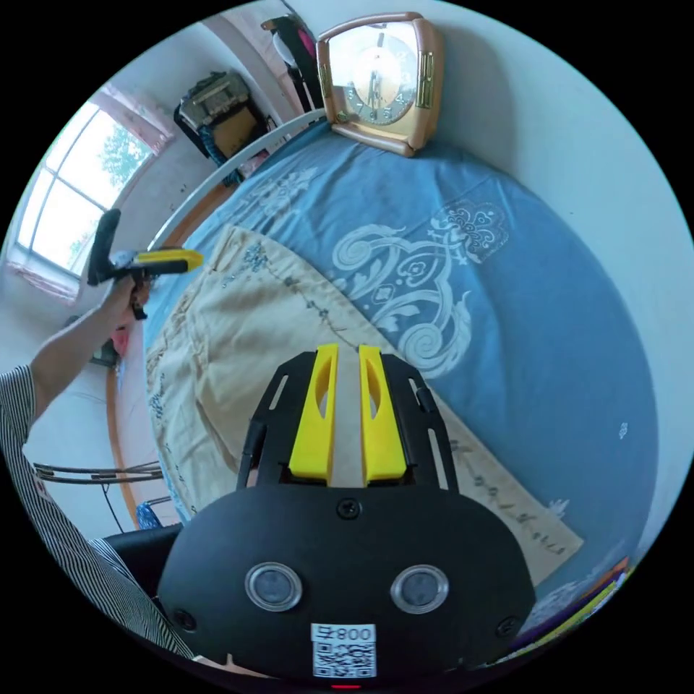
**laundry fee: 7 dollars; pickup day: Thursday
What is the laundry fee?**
7 dollars

**Please report the distance between the lens and pixel x=405, y=285. Tell me briefly.**
I'd estimate 217 mm.

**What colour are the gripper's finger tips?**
They are yellow.

**From the camera, how far is the spot located at x=239, y=326? Tell me briefly.**
275 mm.

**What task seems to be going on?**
Someone seems to be using hand-held grippers to fold or spread out a pair of trousers.

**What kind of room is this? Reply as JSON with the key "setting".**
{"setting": "bedroom"}

**How far back is pixel x=382, y=297 relative to pixel x=353, y=530, as seen by the camera? Tell me briefly.**
I'd say 182 mm.

